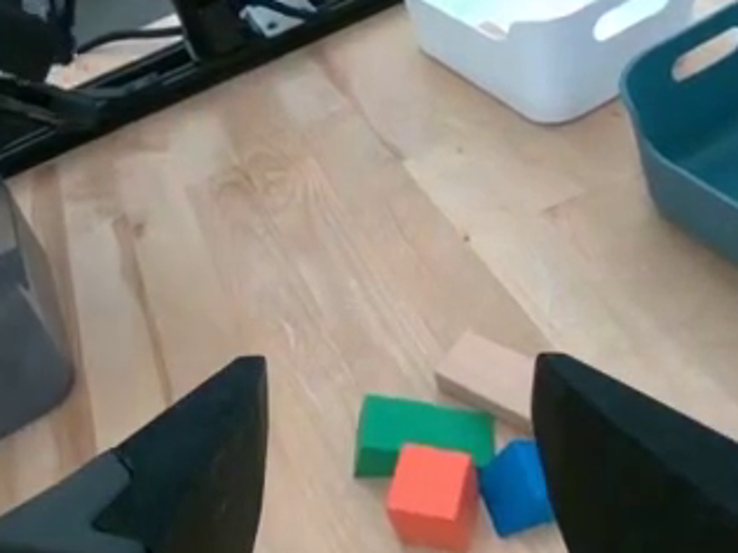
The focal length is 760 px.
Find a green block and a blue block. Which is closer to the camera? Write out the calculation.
Green block: at (401, 422), depth ≈ 34.2 cm
Blue block: at (516, 495), depth ≈ 30.6 cm
Comparison: 30.6 < 34.2
Closer to the camera: blue block
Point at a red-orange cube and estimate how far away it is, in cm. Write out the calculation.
Position in the image: (432, 488)
Endpoints: (424, 543), (442, 451)
Apparent size = √((442 − 424)² + (543 − 451)²) = 94 px
Physical size ≈ 3.8 cm
Distance from the camera = focal length × physical size / apparent size = 760 × 3.8 / 94 = 30.7 cm
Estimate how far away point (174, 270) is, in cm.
49.3
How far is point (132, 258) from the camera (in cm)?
51.6
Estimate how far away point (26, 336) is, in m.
0.403
